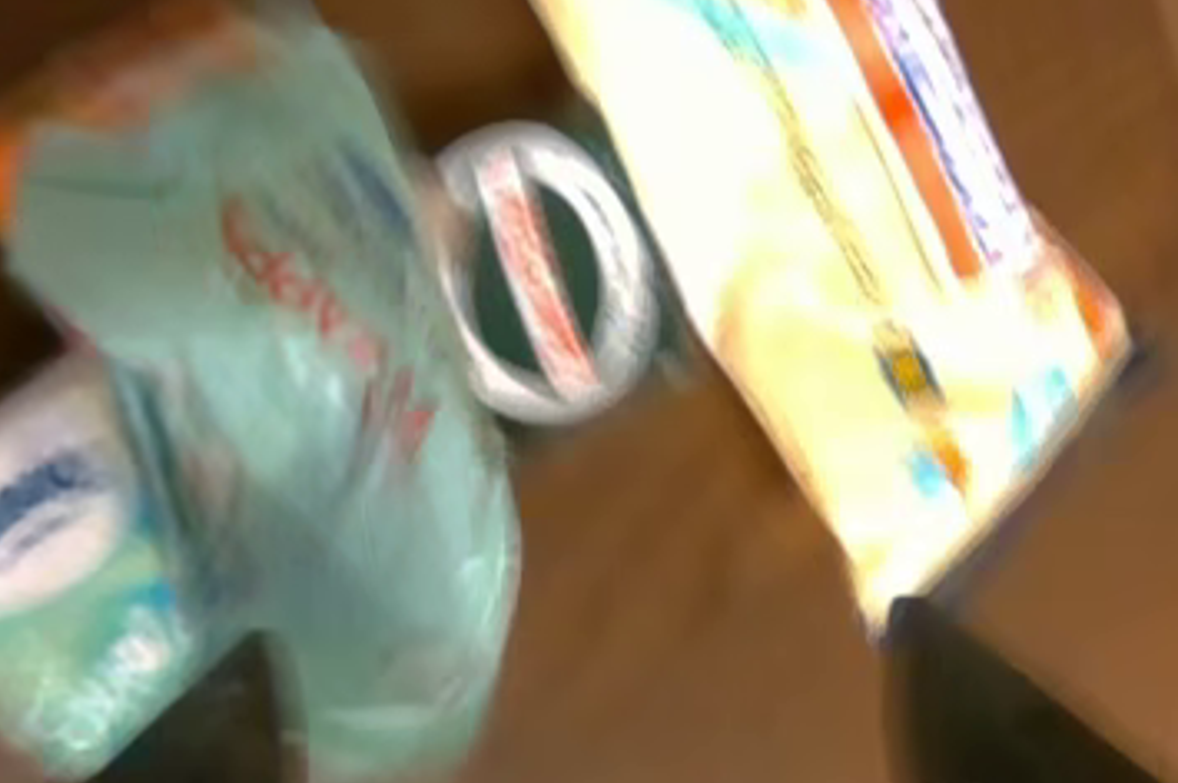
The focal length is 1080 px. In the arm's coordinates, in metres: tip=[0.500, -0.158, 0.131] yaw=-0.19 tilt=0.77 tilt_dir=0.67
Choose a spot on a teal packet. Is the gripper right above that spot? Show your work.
Teal packet: pixel (217, 237)
Where the gripper would land: (269, 594)
Gap right in the picture: about -0.011 m
Gap up in the picture: about 0.055 m
Picture right, in the arm's axes = (cos(yaw), sin(yaw)) = (cos(-0.19), sin(-0.19)) = (0.982, -0.189)
Picture up, in the arm's axes = (-sin(yaw), cos(yaw)) = (0.189, 0.982)
Move = gap right * picture right + gap up * picture up = -0.011 * (0.982, -0.189) + 0.055 * (0.189, 0.982) = (0.000, 0.056) m
Goal = tip + move = (0.500, -0.158) + (0.000, 0.056) = (0.500, -0.102) m
Distance to move = sqrt(0.000^2 + 0.056^2) = 0.056 m
Lined up (within 0.02 m)? 0.056 >= 0.02, so no
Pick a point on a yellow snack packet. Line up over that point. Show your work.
Yellow snack packet: pixel (910, 323)
Where the gripper would land: (269, 594)
Gap right in the picture: about 0.151 m
Gap up in the picture: about 0.053 m
Picture right, in the arm's axes = (cos(yaw), sin(yaw)) = (cos(-0.19), sin(-0.19)) = (0.982, -0.189)
Picture up, in the arm's axes = (-sin(yaw), cos(yaw)) = (0.189, 0.982)
Move = gap right * picture right + gap up * picture up = 0.151 * (0.982, -0.189) + 0.053 * (0.189, 0.982) = (0.158, 0.024) m
Goal = tip + move = (0.500, -0.158) + (0.158, 0.024) = (0.658, -0.134) m
Distance to move = sqrt(0.158^2 + 0.024^2) = 0.160 m
Lined up already (within 0.02 m)? 0.160 >= 0.02, so no
